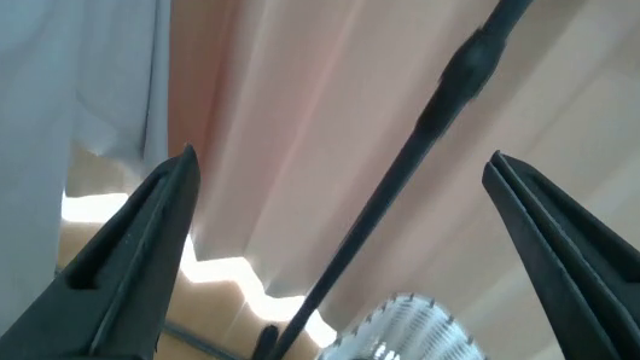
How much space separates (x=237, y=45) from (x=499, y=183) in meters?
0.504

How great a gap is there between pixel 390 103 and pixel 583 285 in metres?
0.496

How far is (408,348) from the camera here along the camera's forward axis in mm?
570

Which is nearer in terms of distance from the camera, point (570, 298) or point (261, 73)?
point (570, 298)

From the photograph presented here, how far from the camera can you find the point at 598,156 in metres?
0.575

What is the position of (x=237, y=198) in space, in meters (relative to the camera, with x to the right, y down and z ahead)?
(-0.163, 0.037, 0.777)

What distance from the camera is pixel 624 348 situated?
85 millimetres

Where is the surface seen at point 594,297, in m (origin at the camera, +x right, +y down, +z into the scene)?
(0.067, 0.029, 0.095)

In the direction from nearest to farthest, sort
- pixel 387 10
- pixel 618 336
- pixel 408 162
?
pixel 618 336 < pixel 408 162 < pixel 387 10

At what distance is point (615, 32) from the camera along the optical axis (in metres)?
0.467

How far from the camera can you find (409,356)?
0.572 metres

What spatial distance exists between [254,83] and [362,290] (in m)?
0.540

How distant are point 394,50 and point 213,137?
0.346m

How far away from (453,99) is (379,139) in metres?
0.316

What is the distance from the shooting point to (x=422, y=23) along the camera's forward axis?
1.621ft

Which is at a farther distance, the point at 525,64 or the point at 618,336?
the point at 525,64

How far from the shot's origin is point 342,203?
0.722m

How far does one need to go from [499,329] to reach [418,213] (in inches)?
15.12

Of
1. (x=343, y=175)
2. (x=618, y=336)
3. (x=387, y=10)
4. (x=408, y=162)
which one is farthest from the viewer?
(x=343, y=175)

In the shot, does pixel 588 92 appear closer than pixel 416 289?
Yes

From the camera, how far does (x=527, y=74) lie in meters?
0.519

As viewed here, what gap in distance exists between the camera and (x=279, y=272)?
902 millimetres

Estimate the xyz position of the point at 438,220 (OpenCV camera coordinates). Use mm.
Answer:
(216, 74, 715)
